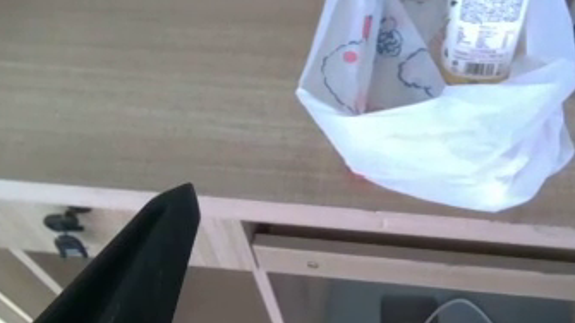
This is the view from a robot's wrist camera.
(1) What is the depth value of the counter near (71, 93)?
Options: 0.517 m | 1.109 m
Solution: 0.517 m
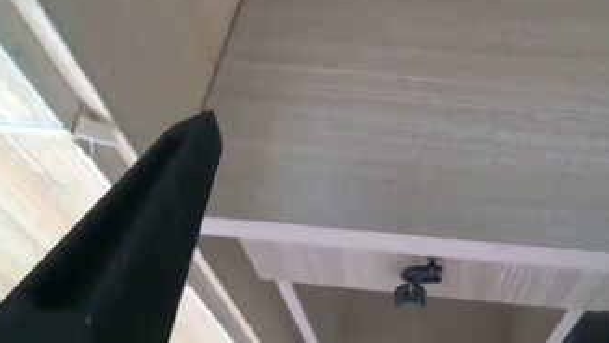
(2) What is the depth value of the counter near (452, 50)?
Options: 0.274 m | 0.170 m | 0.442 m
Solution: 0.442 m
